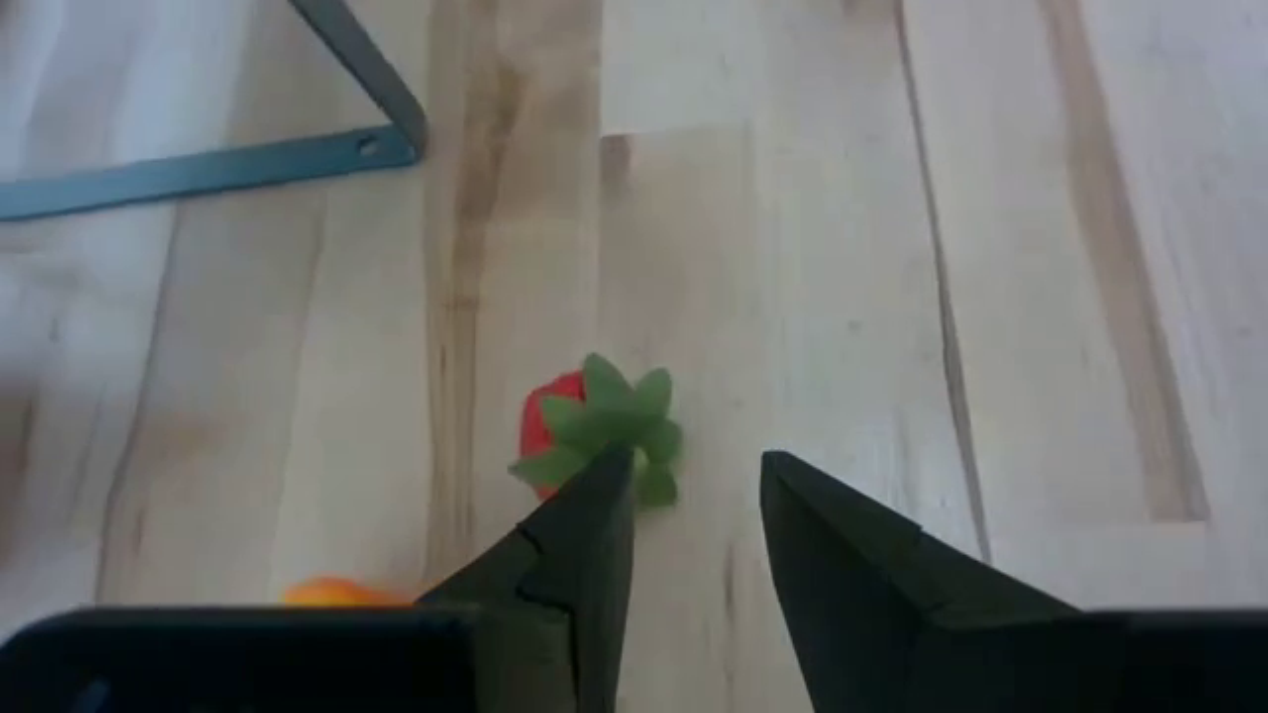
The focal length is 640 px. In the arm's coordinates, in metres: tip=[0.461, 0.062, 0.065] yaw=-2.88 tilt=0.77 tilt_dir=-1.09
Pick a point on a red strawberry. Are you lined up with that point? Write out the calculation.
Red strawberry: at (565, 387)
Going straight down, the gripper lands at: (723, 516)
Gap right in the image ≈ -0.033 m
Gap up in the image ≈ 0.027 m
Image right, in the arm's axes = (cos(yaw), sin(yaw)) = (cos(-2.88), sin(-2.88)) = (-0.966, -0.259)
Image up, in the arm's axes = (-sin(yaw), cos(yaw)) = (0.259, -0.966)
Move = gap right × image right + gap up × image up = -0.033 × (-0.966, -0.259) + 0.027 × (0.259, -0.966) = (0.039, -0.018) m
Goal = tip + move = (0.461, 0.062) + (0.039, -0.018) = (0.500, 0.044) m
Length of the move = √(0.039² + (-0.018)²) = 0.043 m
Lined up (within 0.02 m)? 0.043 ≥ 0.02, so no
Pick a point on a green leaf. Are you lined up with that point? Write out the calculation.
Green leaf: at (547, 466)
Going straight down, the gripper lands at: (723, 516)
Gap right in the image ≈ -0.036 m
Gap up in the image ≈ 0.009 m
Image right, in the arm's axes = (cos(yaw), sin(yaw)) = (cos(-2.88), sin(-2.88)) = (-0.966, -0.259)
Image up, in the arm's axes = (-sin(yaw), cos(yaw)) = (0.259, -0.966)
Move = gap right × image right + gap up × image up = -0.036 × (-0.966, -0.259) + 0.009 × (0.259, -0.966) = (0.037, 0.001) m
Goal = tip + move = (0.461, 0.062) + (0.037, 0.001) = (0.498, 0.063) m
Length of the move = √(0.037² + 0.001²) = 0.037 m
Lined up (within 0.02 m)? 0.037 ≥ 0.02, so no
